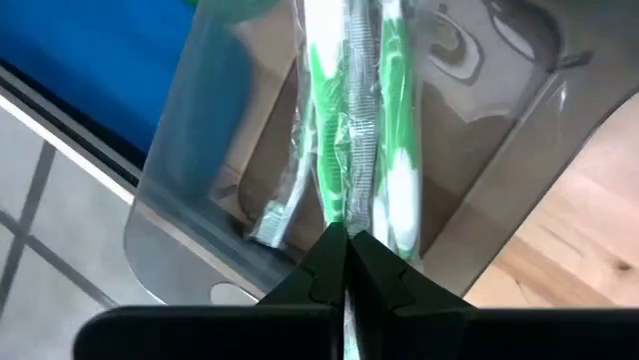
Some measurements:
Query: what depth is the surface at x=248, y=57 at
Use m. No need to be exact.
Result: The camera is 0.19 m from the surface at x=248, y=57.
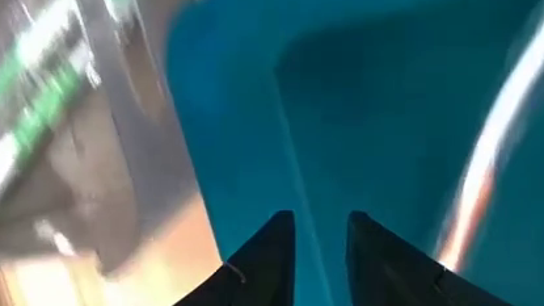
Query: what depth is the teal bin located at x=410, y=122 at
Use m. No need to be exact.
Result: The camera is 0.16 m from the teal bin located at x=410, y=122.
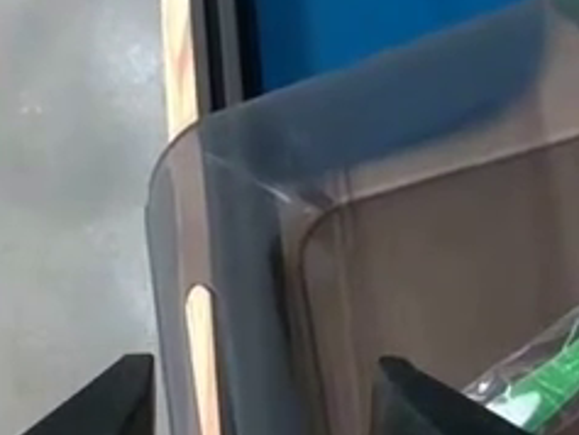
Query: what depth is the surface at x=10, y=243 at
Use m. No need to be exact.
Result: The camera is 1.52 m from the surface at x=10, y=243.
